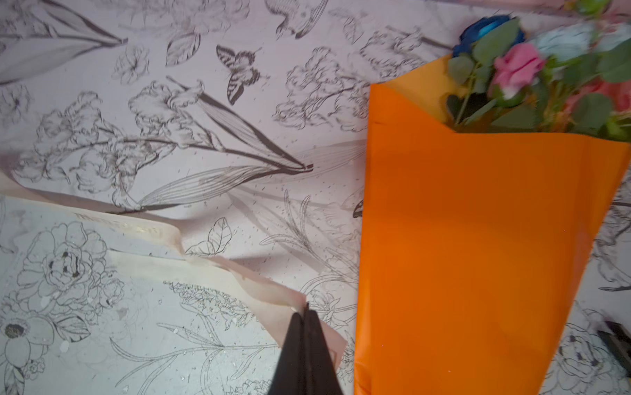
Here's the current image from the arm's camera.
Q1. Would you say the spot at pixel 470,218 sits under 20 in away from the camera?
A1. Yes.

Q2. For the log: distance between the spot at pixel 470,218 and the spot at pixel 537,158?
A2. 3.7 in or so.

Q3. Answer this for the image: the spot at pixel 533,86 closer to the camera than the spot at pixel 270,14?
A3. Yes.

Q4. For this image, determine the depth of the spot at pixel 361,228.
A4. It's roughly 11.7 in from the lens.

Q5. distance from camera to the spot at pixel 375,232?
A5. Roughly 10.7 in.

